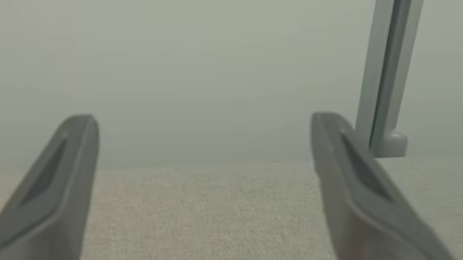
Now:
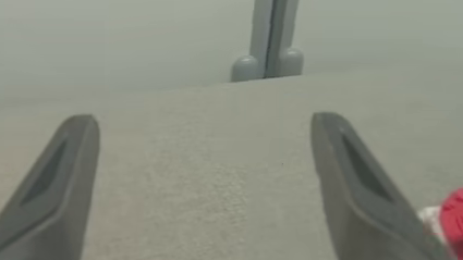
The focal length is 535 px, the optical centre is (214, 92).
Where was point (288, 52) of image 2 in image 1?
[391, 135]
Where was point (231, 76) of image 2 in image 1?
hidden
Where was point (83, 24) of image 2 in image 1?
[205, 98]
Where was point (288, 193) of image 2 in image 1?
out of view
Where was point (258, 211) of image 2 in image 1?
out of view
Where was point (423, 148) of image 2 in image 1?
out of view
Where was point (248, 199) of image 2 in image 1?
out of view
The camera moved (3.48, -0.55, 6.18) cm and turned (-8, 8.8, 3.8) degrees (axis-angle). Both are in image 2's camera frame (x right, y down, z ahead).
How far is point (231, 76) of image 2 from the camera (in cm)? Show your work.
Match in image 1: hidden, so can't triangulate
Depth ≈ 78.8 cm
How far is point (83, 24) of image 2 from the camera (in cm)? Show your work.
Match in image 1: (205, 98)
Lens distortion: small
With the camera's turn undone = (205, 98) rotated by (8, -8.8, -3.8) degrees = (119, 26)
Parallax in x = 119 − 83 = 36 px
Pixels from centre = 119 − 214 = -95 px
Depth = (focal length × move right − pixels from centre × move ahead) ÷ parallax = (535 × 3.48 − (-95) × 6.18) ÷ 36 = (1861.8 − (-587.1)) ÷ 36 = 2448.9 ÷ 36 = 68.0 cm
